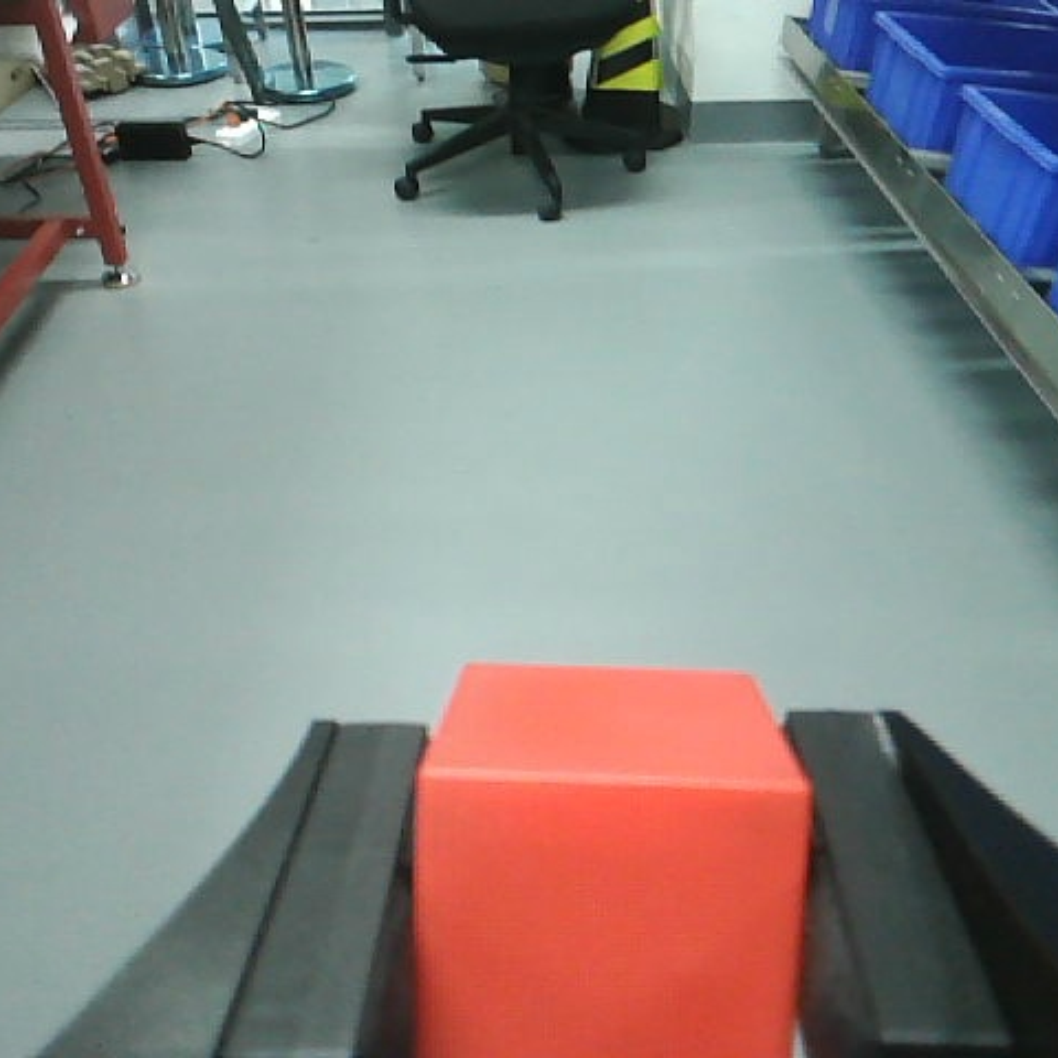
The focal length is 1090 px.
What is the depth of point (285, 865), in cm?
9.3
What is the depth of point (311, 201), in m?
2.649
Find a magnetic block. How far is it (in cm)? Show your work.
Location: (616, 816)
Opposite edges: (415, 861), (805, 861)
Span in pixels = 805 − 415 = 390 px
Real span ≈ 3.4 cm
Depth = focal length × real span ÷ span in pixels = 1090 × 3.4 ÷ 390 = 9.5 cm
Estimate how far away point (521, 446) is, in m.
1.840
